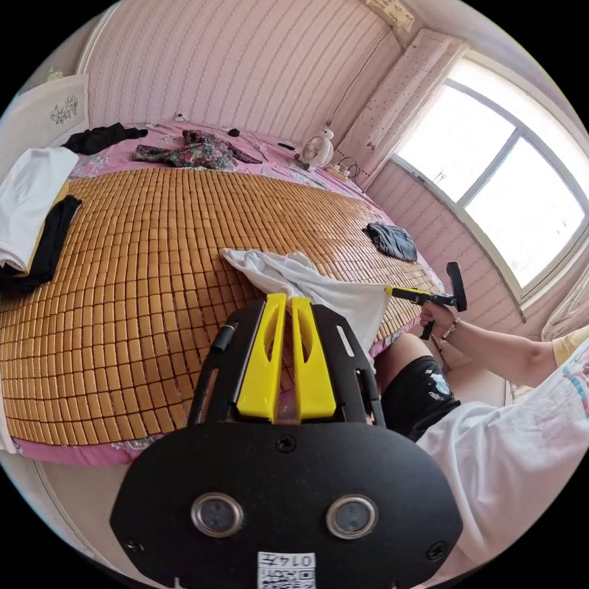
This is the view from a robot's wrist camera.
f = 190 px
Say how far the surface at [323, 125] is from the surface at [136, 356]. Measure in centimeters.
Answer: 279 cm
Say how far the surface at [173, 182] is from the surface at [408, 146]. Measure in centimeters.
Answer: 261 cm
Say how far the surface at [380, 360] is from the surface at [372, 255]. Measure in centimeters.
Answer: 50 cm
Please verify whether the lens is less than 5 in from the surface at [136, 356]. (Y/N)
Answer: N
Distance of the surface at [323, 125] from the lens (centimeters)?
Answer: 180 cm
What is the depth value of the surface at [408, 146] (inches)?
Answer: 66 in
